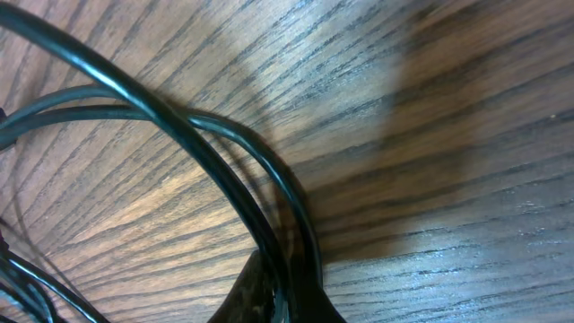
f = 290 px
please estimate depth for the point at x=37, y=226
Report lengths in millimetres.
approximately 153 millimetres

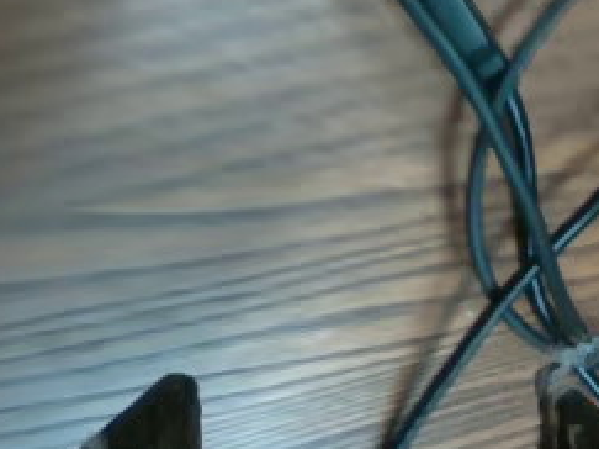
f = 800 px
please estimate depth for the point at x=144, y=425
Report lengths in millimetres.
approximately 83 millimetres

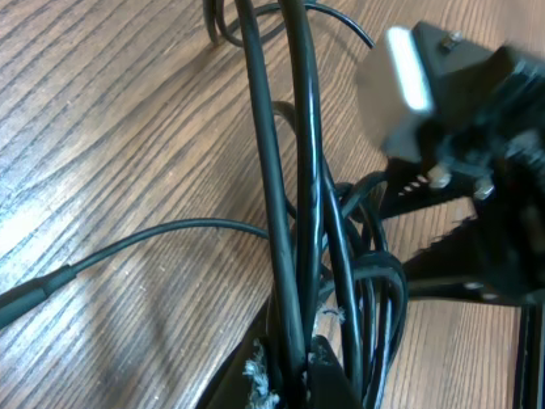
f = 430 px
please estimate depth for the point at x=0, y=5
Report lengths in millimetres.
approximately 196 millimetres

